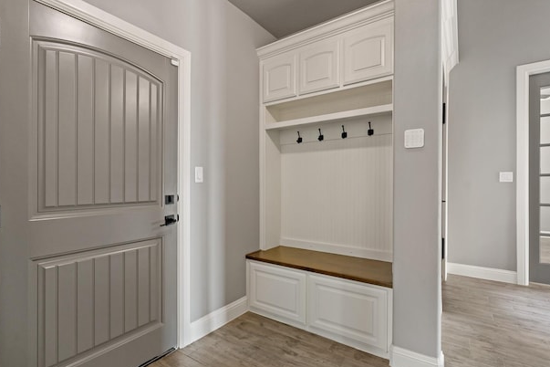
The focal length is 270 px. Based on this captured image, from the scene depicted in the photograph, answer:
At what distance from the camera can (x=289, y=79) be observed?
8.33 feet

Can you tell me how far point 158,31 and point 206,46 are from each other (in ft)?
1.40

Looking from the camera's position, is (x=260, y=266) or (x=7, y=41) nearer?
(x=7, y=41)

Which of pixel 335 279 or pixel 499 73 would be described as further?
pixel 499 73

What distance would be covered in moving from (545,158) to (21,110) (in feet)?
14.8

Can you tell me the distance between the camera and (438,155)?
1.58 metres

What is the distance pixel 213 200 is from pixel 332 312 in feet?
4.20

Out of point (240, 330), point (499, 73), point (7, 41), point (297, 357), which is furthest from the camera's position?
point (499, 73)

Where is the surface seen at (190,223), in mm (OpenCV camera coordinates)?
(-638, 300, 2049)

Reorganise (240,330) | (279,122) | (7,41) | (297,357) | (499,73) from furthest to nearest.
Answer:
(499,73) > (279,122) > (240,330) > (297,357) > (7,41)

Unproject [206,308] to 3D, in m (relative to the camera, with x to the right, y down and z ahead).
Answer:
(-0.55, 1.00, 2.17)

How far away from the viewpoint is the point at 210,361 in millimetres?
1800

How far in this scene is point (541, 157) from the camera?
298cm

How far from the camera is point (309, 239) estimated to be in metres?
2.77

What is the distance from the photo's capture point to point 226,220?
7.77ft

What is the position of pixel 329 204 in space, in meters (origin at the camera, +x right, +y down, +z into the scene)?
(0.54, 0.20, 2.66)

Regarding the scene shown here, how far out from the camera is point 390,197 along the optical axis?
7.64ft

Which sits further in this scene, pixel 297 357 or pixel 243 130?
pixel 243 130

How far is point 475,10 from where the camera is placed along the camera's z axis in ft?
10.7

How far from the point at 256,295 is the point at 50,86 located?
2.09 metres

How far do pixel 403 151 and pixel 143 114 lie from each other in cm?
168

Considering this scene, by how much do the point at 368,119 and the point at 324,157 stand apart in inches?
21.5

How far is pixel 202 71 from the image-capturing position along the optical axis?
85.3 inches
